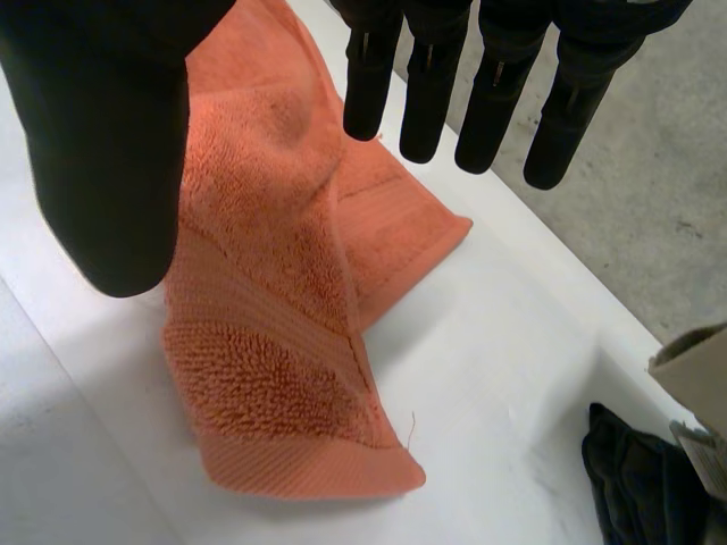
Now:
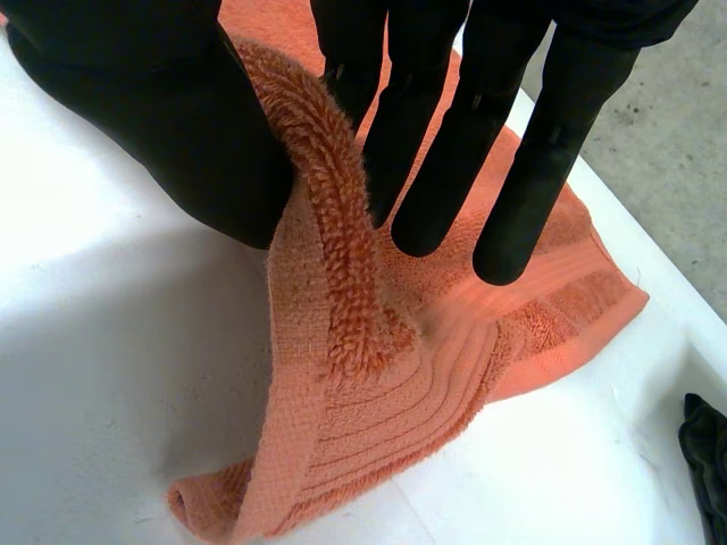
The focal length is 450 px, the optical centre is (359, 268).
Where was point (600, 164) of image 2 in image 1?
[510, 176]
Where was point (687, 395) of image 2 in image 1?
[592, 405]
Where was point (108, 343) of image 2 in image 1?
out of view
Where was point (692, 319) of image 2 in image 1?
[604, 323]
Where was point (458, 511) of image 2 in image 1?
out of view
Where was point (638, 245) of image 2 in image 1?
[549, 253]
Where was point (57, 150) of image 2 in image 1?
out of view
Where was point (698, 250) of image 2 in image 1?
[608, 253]
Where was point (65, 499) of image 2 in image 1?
out of view
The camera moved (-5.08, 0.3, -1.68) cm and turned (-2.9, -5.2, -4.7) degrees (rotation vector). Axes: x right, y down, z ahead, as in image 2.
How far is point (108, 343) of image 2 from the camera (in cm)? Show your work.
Match in image 1: out of view, so can't triangulate
Depth by eye ≈ 12.1 cm
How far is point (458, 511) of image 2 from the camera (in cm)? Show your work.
Match in image 1: out of view, so can't triangulate
Depth by eye ≈ 15.4 cm
